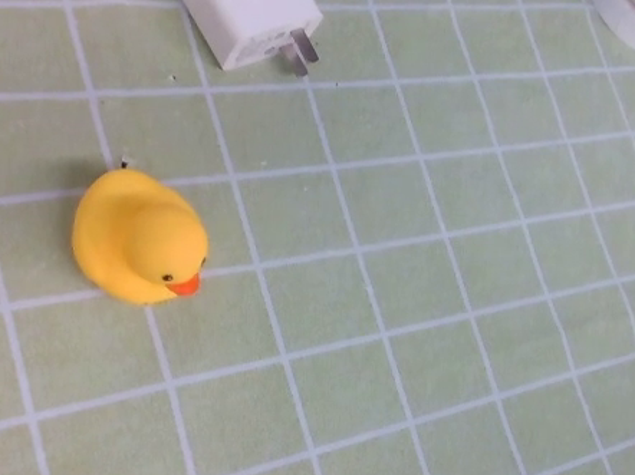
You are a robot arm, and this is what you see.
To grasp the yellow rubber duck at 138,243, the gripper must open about 0.05 meters.
